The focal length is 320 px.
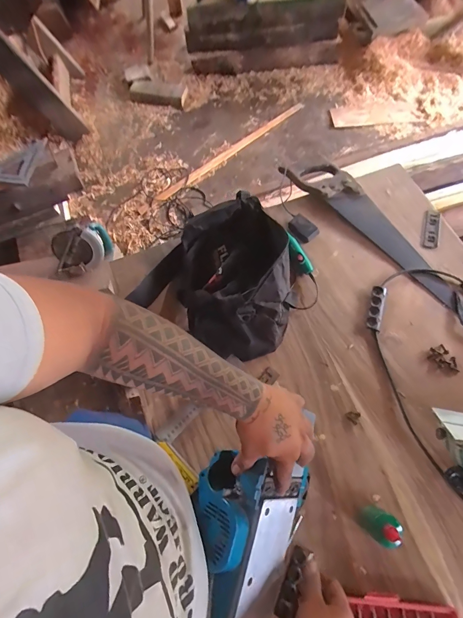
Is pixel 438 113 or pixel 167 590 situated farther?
pixel 438 113

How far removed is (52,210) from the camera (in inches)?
58.17

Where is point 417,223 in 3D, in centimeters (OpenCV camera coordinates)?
(47.2, -21.7, 80.1)

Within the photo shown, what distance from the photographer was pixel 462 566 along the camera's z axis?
0.544 m

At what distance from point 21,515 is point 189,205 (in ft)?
5.539

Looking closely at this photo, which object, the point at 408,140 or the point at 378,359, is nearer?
the point at 378,359

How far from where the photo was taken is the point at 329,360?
0.680m

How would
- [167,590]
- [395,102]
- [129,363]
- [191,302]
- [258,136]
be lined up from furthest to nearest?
[395,102], [258,136], [191,302], [129,363], [167,590]

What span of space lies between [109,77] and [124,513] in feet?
7.363

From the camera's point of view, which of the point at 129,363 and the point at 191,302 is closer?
the point at 129,363

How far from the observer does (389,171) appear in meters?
0.871

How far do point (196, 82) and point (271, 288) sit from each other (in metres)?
2.029

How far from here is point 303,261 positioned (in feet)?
2.453

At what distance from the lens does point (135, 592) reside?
9.78 inches

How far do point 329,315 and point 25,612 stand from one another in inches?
26.12

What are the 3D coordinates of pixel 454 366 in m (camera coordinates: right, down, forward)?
(0.468, 0.121, 0.661)

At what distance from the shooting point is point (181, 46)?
7.267 feet

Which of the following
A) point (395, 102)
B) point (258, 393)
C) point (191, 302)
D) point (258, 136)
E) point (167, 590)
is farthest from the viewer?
point (395, 102)

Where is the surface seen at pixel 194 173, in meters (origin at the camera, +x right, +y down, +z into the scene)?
(-0.207, -0.752, 1.750)

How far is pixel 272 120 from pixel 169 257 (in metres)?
1.711

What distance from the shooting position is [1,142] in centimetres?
151.4

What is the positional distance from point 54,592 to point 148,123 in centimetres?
209.2

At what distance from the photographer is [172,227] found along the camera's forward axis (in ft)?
5.318
